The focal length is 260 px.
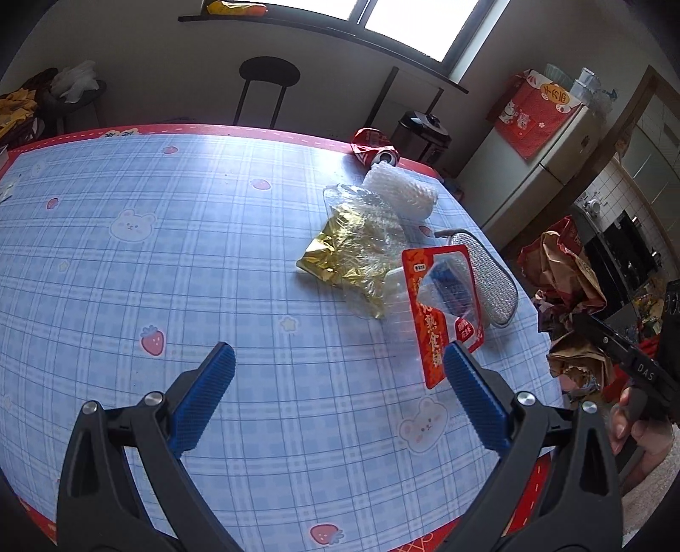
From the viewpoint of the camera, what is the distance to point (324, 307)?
274mm

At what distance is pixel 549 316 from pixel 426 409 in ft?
0.56

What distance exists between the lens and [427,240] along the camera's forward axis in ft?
1.33

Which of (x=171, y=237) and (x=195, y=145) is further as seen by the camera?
(x=195, y=145)

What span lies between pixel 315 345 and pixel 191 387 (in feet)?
0.59

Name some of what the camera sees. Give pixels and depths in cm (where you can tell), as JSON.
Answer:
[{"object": "crushed red can", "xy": [374, 147], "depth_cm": 47.4}, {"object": "black stool", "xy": [270, 71], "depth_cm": 75.9}, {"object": "blue checked tablecloth", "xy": [170, 263], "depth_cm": 23.6}, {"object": "gold foil wrapper", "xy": [344, 255], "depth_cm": 28.7}, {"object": "red-and-clear food package", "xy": [442, 306]}]

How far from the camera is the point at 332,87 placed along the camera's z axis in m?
1.06

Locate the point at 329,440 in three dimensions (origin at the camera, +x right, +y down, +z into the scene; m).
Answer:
(-0.010, 0.149, 0.197)

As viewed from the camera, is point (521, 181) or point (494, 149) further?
point (494, 149)

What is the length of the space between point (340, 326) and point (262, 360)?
0.290 ft

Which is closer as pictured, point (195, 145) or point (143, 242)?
point (143, 242)

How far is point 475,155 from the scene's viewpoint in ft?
4.91

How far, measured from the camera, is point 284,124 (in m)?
1.18

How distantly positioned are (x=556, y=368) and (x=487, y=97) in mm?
1807

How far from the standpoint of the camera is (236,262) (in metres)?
0.27

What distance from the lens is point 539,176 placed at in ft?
3.68

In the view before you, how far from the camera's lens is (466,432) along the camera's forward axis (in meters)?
0.24

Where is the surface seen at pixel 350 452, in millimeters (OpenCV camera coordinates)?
(9, 162, 195)
